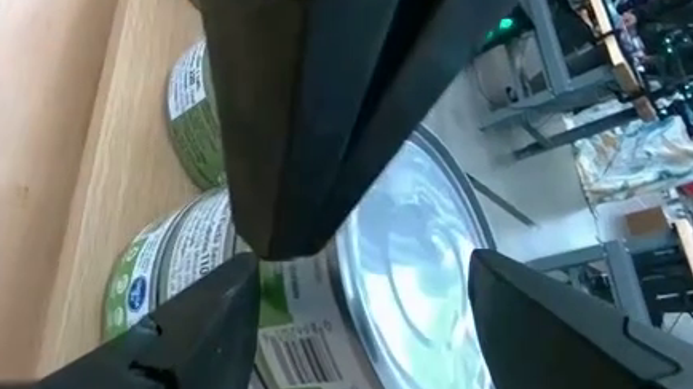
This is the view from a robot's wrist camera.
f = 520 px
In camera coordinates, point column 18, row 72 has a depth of 20.3 cm.
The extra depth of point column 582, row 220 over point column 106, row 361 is 425.2 cm.
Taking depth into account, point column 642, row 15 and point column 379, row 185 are 368.4 cm apart.
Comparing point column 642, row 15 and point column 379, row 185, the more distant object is point column 642, row 15.
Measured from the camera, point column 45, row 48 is 21.6 cm away.
